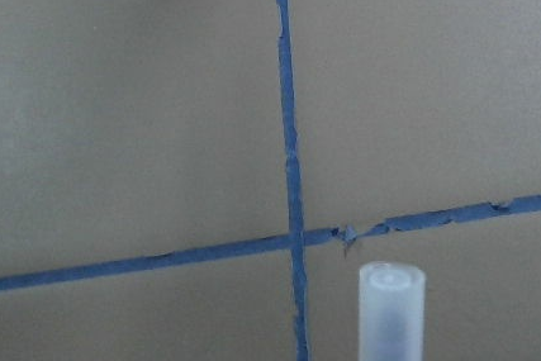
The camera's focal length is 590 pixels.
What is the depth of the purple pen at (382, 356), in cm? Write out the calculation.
Real span ≈ 1.4 cm
Opposite edges: (358, 356), (421, 358)
Span in pixels = √((421 − 358)² + (358 − 356)²) = 63 px
Depth = focal length × real span ÷ span in pixels = 590 × 1.4 ÷ 63 = 13.1 cm
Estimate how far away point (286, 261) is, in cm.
37.9
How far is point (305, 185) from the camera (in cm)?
39.8
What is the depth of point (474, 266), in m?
0.349
